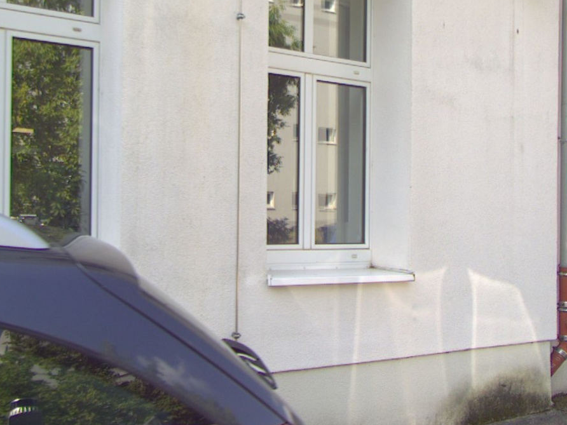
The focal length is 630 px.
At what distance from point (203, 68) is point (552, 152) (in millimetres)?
3015

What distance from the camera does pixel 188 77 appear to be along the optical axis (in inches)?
176

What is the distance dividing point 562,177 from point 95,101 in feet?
19.2

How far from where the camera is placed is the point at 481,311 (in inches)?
190

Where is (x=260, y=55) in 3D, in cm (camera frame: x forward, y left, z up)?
(380, 15, 92)

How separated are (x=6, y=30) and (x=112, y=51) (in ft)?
2.59

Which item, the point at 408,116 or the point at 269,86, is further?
the point at 408,116

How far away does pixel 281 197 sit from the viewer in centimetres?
389

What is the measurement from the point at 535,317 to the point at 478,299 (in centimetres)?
71

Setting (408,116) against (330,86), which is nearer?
(330,86)

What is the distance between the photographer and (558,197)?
17.6 feet

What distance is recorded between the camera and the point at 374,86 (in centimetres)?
480

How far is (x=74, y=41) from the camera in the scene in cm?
358

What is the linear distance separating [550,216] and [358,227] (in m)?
2.01

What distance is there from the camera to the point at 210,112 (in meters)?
4.04

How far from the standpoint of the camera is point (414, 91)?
5.05 metres

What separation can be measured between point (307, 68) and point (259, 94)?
0.42m

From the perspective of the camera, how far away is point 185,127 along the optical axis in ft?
14.8

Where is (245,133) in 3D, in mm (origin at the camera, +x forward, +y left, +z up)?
(3731, 233, 451)

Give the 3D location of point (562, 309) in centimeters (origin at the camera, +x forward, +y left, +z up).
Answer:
(538, -230, -78)
